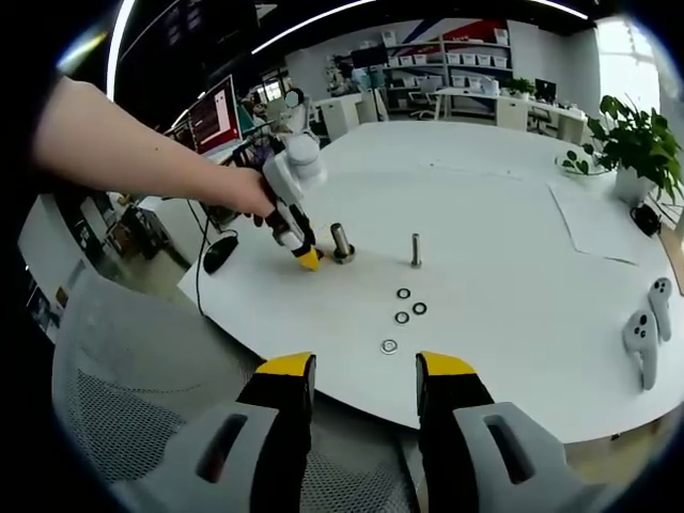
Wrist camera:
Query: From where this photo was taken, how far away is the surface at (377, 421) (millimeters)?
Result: roughly 194 mm
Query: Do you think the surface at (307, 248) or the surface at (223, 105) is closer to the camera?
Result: the surface at (307, 248)
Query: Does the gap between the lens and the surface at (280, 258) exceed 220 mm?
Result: yes
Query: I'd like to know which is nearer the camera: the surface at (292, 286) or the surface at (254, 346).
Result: the surface at (254, 346)
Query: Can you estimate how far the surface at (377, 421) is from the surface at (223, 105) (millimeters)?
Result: roughly 888 mm
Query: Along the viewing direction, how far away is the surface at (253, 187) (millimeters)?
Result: roughly 253 mm
